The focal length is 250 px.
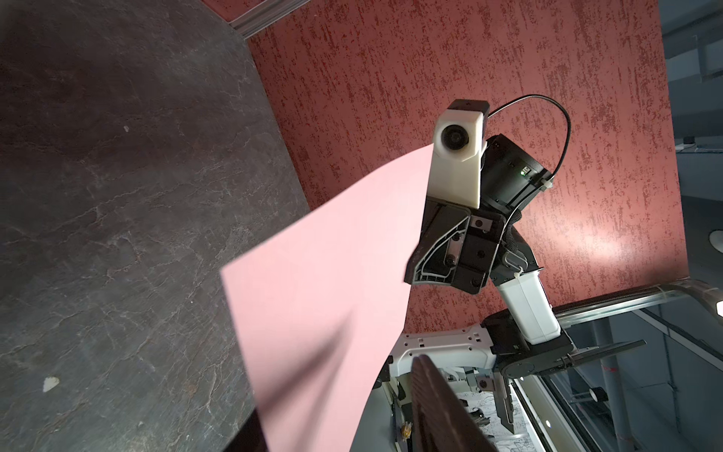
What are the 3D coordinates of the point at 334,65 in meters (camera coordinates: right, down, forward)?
(-0.066, -0.399, 0.684)

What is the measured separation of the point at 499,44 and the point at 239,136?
2.135ft

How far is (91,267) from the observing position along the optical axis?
22.2 cm

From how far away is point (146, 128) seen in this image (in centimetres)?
31.6

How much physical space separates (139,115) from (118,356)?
0.258 meters

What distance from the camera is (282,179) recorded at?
0.634 metres

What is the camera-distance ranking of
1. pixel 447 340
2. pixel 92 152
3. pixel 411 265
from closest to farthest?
pixel 411 265, pixel 92 152, pixel 447 340

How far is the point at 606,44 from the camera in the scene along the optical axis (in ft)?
1.970

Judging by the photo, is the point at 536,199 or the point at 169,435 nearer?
the point at 169,435

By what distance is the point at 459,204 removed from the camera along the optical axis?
22.7 centimetres

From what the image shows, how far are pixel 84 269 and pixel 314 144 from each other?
58.9 cm

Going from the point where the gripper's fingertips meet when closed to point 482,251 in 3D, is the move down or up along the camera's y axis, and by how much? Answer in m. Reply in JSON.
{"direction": "up", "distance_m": 0.028}

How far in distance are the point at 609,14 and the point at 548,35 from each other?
0.129 m

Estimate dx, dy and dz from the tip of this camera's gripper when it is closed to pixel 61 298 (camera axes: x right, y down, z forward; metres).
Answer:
(-0.234, 0.005, 0.104)

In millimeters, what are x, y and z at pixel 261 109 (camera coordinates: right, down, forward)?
(-246, -272, 642)

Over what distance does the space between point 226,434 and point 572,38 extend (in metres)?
0.979

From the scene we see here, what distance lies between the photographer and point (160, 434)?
233mm

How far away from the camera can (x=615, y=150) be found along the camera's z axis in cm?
64.7

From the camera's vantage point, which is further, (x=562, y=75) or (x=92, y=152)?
(x=562, y=75)

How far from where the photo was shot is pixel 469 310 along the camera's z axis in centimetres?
80.1

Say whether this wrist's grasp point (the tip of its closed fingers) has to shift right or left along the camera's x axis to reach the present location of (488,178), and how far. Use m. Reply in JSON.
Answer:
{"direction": "right", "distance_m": 0.139}

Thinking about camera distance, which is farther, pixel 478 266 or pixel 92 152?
pixel 92 152

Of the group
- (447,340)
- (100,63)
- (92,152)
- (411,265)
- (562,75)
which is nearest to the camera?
(411,265)

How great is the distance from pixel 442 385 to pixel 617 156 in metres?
0.886

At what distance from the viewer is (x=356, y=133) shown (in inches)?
28.27

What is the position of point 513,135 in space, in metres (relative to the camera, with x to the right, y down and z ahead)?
(0.408, -0.219, 0.669)

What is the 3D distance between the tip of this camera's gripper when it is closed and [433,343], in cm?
43.6
